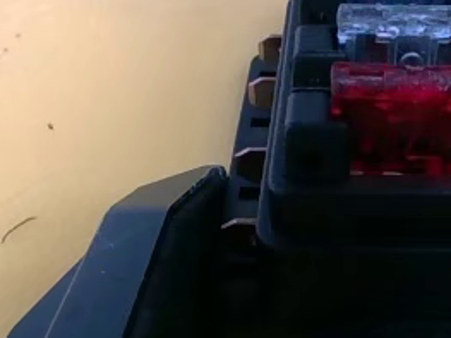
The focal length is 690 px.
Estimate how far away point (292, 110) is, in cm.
7.7
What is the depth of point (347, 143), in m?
0.077
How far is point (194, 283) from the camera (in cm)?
7.8
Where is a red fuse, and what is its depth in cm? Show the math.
Location: (419, 120)
Edges: (418, 173), (421, 67)
Span in the image = √((421 − 418)² + (173 − 67)²) = 106 px
True span ≈ 1.2 cm
Distance from the camera = focal length × true span ÷ span in the image = 690 × 1.2 ÷ 106 = 7.8 cm
